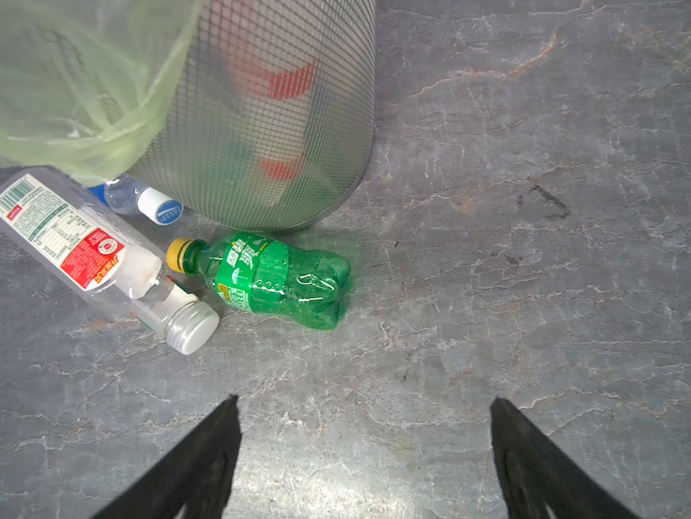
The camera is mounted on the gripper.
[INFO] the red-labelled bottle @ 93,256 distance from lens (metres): 0.249
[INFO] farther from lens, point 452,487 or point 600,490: point 452,487
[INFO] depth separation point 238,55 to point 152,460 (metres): 0.148
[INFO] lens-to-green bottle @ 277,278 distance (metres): 0.230
